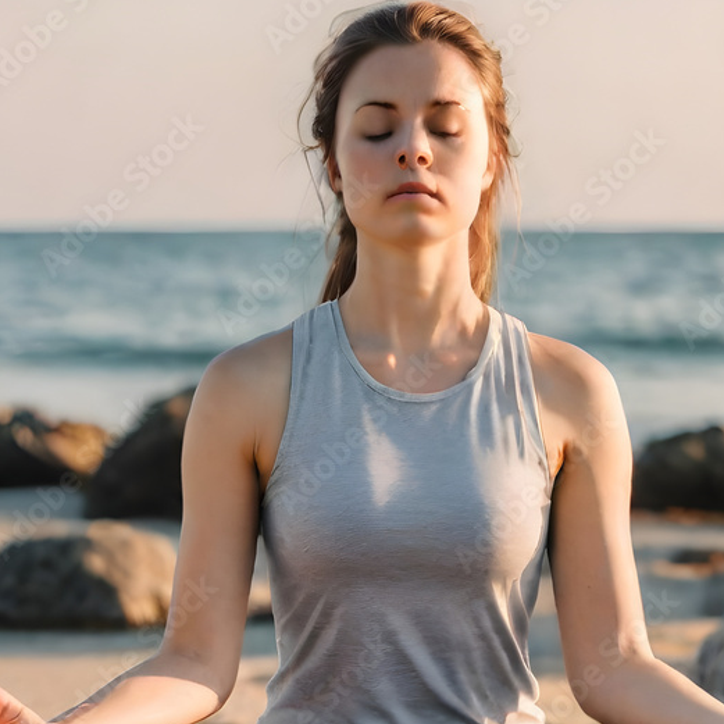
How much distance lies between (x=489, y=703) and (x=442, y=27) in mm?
1357

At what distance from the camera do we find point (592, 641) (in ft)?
8.97

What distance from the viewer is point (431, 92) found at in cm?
286

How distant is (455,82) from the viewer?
9.46 feet

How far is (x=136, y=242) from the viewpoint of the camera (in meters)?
44.2

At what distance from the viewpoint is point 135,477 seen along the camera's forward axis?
10.1 meters

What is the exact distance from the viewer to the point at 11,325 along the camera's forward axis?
27.7 metres

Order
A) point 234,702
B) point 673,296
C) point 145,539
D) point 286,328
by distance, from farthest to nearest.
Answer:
point 673,296, point 145,539, point 234,702, point 286,328

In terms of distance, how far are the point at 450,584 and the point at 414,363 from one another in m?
0.47

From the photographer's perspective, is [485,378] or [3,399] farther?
[3,399]

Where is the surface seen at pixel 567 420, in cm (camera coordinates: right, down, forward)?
(41, 12, 285)

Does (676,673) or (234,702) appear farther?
(234,702)

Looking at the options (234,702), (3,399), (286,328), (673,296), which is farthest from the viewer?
(673,296)

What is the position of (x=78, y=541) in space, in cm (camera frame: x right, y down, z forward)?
(-141, 89, 719)

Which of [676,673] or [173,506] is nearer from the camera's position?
[676,673]

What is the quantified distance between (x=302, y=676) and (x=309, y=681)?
0.02m

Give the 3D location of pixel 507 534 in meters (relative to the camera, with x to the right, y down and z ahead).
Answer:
(0.28, 0.33, 2.70)

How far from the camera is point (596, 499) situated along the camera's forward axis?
2827 mm

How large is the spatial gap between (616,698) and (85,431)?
9759 millimetres

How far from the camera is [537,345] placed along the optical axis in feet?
9.73

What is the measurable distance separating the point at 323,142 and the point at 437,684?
1.23m

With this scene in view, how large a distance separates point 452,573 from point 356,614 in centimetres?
20

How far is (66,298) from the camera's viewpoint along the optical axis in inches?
1234
